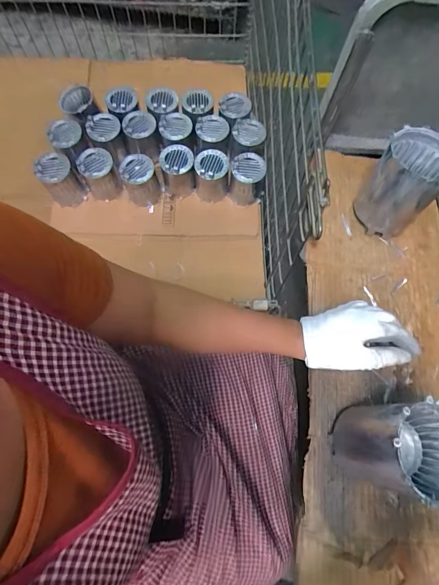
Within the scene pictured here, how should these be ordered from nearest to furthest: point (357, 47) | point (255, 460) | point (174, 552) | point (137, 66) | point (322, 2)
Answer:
1. point (357, 47)
2. point (174, 552)
3. point (255, 460)
4. point (137, 66)
5. point (322, 2)

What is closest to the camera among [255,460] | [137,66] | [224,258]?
[255,460]

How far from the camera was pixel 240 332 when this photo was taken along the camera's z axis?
0.451 m

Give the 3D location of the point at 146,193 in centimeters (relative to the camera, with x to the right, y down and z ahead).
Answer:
(-18.9, -25.4, 91.4)

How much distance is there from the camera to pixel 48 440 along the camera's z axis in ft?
0.823

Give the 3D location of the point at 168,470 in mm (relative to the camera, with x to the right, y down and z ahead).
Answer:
(-72, 248, 496)

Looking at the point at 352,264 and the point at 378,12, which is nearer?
the point at 378,12

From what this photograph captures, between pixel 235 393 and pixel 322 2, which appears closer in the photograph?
pixel 235 393

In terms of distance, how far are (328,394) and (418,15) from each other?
459 mm

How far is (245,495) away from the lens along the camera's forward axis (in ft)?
1.882

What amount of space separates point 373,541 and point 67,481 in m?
0.366

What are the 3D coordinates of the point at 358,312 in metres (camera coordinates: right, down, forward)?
(0.170, 0.024, 0.433)

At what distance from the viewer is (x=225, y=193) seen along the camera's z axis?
3.200ft

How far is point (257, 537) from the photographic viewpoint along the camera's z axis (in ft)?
1.862

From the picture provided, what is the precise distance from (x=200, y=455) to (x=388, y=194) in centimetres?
47.0

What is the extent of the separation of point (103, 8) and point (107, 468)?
1808 millimetres

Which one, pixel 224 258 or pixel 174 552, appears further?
pixel 224 258

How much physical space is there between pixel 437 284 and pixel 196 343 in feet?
1.192

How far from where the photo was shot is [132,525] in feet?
0.947

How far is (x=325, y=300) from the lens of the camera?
500 mm

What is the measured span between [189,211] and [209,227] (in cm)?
7.1

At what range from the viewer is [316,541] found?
0.414 meters

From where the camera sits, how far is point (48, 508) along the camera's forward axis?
0.773 ft
